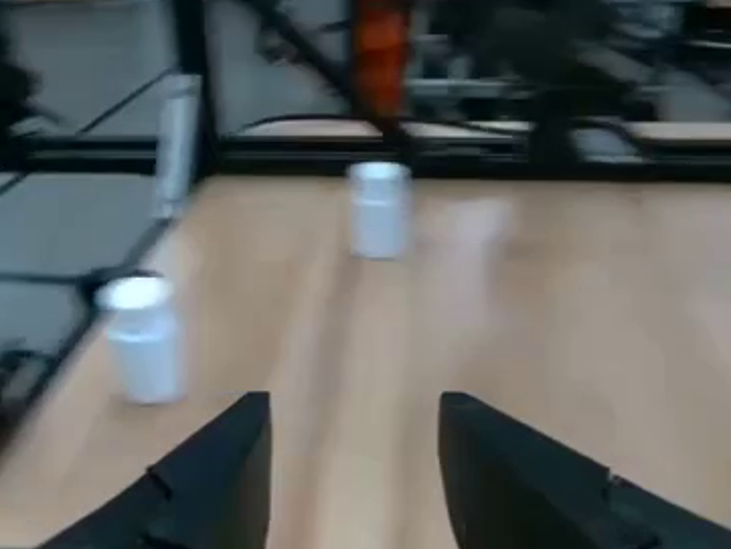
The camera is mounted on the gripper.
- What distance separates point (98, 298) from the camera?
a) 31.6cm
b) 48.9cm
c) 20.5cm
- b
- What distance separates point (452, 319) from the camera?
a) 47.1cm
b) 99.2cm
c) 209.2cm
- a
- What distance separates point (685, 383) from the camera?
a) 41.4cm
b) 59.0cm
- a
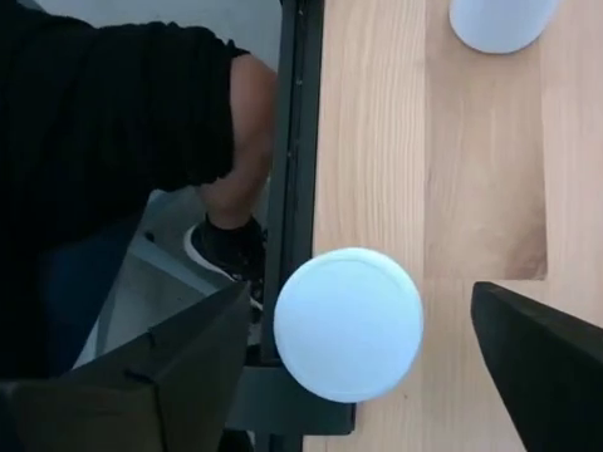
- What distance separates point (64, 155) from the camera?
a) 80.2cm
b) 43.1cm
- b
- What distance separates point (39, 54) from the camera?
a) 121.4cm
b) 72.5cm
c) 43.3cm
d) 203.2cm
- c
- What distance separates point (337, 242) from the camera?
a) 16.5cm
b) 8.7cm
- a
